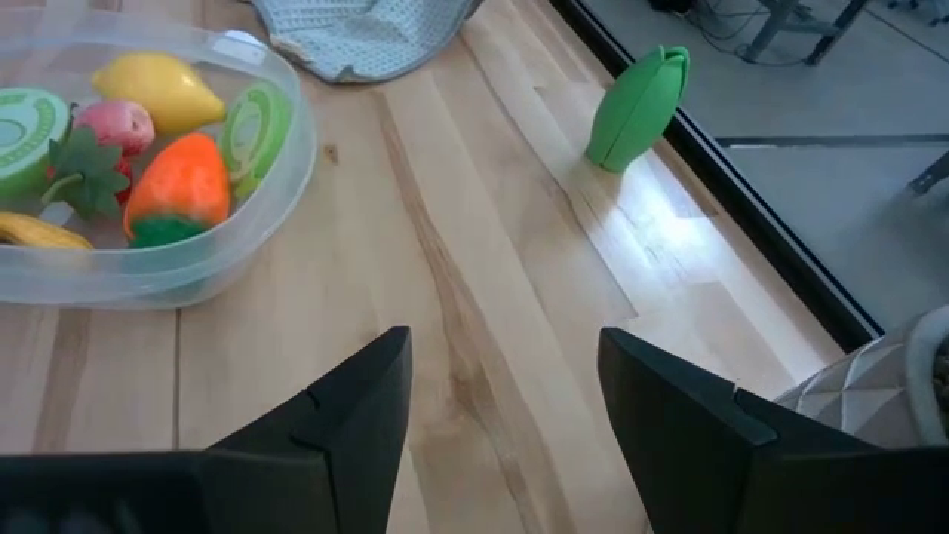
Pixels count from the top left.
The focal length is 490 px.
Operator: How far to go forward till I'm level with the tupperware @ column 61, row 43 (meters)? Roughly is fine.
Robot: 0.19 meters
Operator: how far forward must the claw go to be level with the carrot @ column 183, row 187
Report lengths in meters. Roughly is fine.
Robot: 0.11 meters
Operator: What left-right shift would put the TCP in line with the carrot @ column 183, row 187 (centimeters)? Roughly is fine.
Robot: left by 14 centimeters
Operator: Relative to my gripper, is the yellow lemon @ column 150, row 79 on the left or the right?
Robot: left
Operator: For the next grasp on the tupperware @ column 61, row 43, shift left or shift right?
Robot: left
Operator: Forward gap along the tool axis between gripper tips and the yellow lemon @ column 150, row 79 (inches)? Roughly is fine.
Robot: 7 inches
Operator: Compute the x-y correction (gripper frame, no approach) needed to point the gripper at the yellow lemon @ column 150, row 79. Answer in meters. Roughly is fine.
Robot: left by 0.18 meters / up by 0.06 meters
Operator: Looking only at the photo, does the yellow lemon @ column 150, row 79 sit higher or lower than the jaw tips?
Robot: higher
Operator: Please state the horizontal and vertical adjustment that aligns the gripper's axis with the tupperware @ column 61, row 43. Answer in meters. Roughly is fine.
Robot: left by 0.23 meters / up by 0.08 meters
